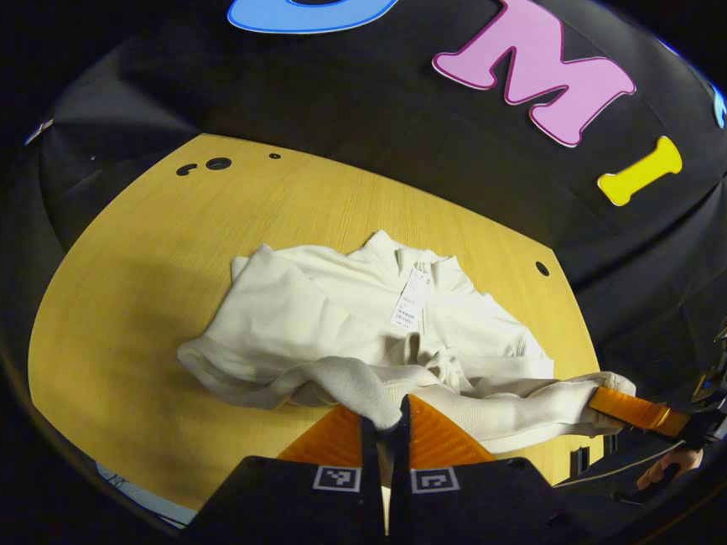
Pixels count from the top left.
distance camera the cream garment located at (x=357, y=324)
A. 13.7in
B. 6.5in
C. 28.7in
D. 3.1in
A.
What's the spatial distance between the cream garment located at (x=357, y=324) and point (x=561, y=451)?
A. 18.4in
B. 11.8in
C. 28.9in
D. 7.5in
A.
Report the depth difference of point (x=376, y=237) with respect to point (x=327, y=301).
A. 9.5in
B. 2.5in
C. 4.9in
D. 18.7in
C.
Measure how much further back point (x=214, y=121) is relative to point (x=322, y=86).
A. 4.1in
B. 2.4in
A.
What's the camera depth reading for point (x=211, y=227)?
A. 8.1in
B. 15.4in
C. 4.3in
B.
